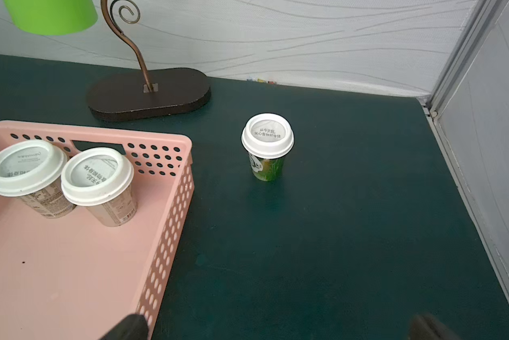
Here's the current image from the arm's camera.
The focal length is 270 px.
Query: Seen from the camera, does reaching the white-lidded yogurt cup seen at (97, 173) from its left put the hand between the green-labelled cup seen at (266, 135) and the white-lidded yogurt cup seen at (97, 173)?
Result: no
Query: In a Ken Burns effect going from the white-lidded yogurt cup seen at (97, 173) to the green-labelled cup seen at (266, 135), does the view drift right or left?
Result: right
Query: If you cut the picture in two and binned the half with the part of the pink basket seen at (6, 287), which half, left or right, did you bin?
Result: left
